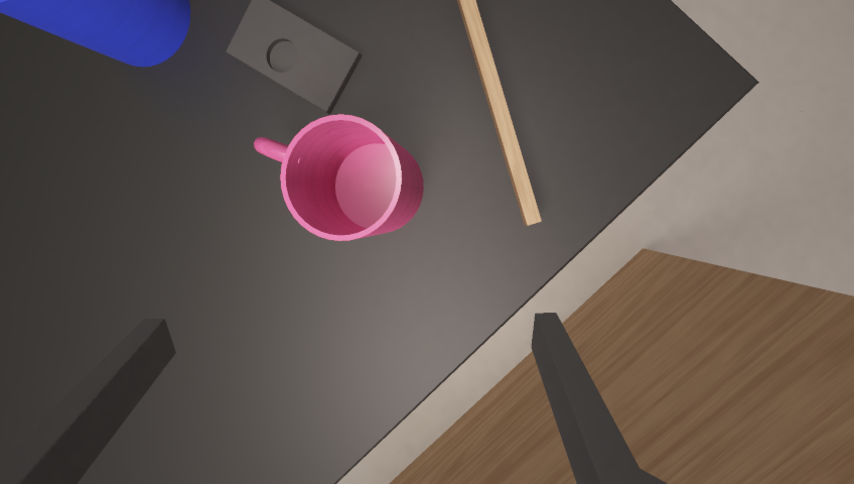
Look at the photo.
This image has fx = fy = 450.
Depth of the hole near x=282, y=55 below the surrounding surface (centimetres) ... 0.5
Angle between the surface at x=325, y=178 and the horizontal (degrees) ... 90
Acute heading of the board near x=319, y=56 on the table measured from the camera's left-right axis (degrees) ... 31
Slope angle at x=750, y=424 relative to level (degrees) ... 90
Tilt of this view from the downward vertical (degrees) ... 8
